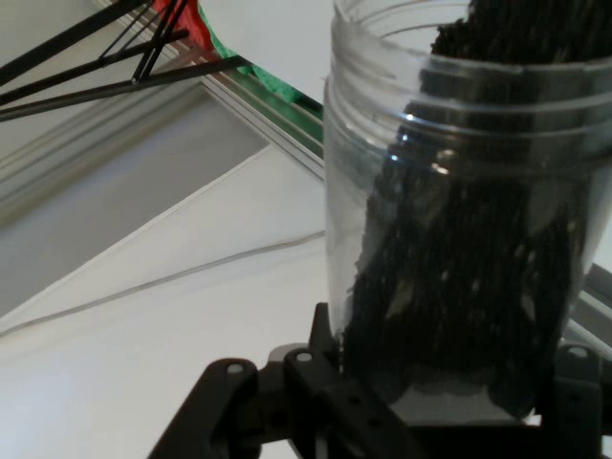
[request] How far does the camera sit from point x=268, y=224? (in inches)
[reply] I'd say 32 in.
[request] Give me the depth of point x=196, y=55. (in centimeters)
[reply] Estimated at 110 cm.
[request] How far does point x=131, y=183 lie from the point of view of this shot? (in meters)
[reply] Around 1.00 m.
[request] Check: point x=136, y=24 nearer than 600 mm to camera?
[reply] Nope.
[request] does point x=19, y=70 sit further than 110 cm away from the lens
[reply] Nope.
